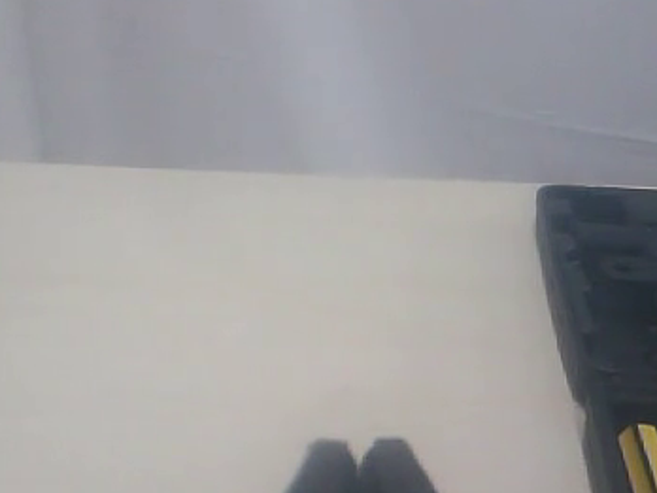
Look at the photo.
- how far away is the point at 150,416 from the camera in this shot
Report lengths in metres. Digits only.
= 0.438
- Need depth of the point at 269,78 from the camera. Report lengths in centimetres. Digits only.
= 89.4
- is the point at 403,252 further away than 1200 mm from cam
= No
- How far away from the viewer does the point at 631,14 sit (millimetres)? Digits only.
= 906
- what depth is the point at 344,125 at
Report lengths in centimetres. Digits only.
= 92.0
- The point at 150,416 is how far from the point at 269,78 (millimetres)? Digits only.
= 516
